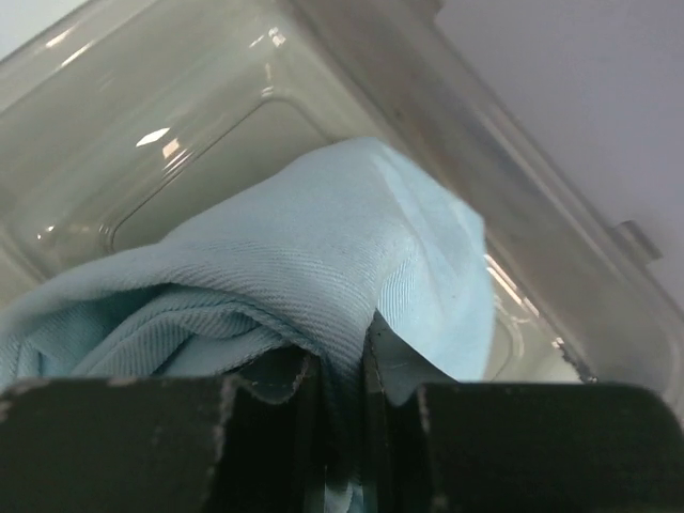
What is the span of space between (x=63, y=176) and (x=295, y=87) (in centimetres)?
17.6

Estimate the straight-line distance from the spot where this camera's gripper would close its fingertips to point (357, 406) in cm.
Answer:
5.3

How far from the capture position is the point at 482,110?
0.293 m

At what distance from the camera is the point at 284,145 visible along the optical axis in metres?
0.321

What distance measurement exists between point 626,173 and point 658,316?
0.381 ft

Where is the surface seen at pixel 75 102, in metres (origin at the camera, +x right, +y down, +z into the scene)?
(-0.174, -0.101, 0.264)

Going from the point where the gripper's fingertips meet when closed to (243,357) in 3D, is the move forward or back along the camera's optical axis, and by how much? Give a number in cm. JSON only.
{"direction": "back", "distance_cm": 5.2}

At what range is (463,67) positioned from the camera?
0.925ft

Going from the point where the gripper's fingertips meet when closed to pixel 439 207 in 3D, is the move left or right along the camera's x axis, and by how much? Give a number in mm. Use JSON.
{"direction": "right", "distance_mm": 61}

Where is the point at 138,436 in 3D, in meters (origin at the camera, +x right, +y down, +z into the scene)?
(-0.016, 0.014, 0.032)

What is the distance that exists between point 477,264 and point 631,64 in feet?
0.436

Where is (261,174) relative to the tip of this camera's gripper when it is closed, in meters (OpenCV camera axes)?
(-0.062, -0.080, 0.161)

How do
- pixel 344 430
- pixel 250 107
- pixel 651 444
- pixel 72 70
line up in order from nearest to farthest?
pixel 651 444, pixel 344 430, pixel 72 70, pixel 250 107

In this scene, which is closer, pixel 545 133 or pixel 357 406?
pixel 357 406

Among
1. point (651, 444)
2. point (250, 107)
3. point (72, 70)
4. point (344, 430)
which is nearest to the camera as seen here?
point (651, 444)

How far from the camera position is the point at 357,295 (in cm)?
11.0

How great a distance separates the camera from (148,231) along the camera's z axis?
0.287 meters

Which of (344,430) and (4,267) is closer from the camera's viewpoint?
(344,430)

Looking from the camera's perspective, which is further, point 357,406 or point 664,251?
point 664,251

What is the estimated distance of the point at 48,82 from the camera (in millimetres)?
259

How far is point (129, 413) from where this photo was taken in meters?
0.033

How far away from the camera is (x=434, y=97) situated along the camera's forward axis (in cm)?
31.3

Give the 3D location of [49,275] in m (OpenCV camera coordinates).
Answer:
(-0.193, 0.010, 0.269)

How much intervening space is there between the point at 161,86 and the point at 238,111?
0.054 metres

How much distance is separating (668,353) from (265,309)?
1.066 feet

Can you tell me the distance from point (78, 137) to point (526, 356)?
371 millimetres

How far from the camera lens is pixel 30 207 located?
0.272 meters
